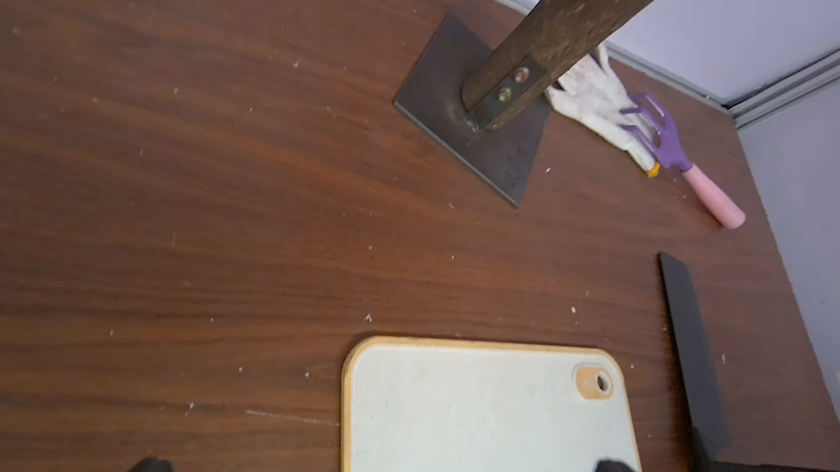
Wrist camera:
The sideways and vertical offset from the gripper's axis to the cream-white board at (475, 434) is 6 centimeters to the right and 16 centimeters down.
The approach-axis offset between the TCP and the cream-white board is 13 centimeters.
